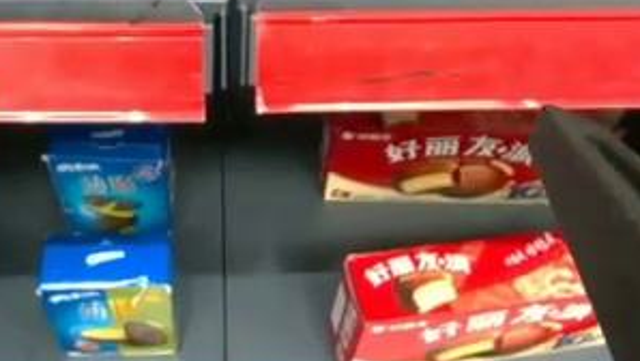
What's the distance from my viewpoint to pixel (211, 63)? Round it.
The depth is 29 cm.
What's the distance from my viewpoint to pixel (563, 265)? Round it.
The depth is 58 cm.
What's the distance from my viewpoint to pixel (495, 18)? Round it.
The depth is 29 cm.
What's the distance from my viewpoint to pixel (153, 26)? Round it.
The depth is 28 cm.
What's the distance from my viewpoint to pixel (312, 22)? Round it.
The depth is 29 cm.
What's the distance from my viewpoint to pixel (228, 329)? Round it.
The depth is 64 cm.
